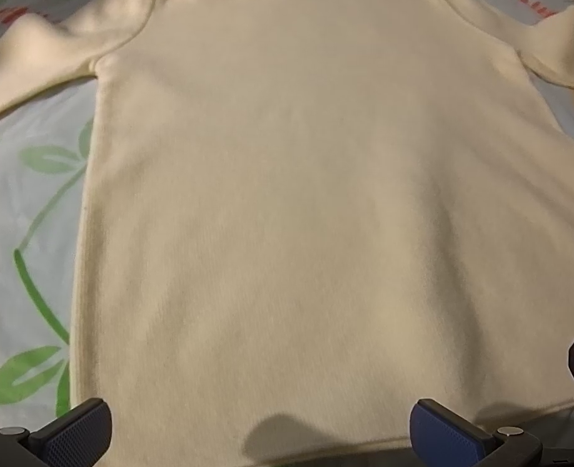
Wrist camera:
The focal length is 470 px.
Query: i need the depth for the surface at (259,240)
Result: about 26.2 cm
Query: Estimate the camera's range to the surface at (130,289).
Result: about 23.9 cm
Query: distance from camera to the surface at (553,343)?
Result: about 23.5 cm
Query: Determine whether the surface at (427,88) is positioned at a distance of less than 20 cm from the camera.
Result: no
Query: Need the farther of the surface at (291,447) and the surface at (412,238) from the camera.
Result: the surface at (412,238)
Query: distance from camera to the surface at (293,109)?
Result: about 33.1 cm
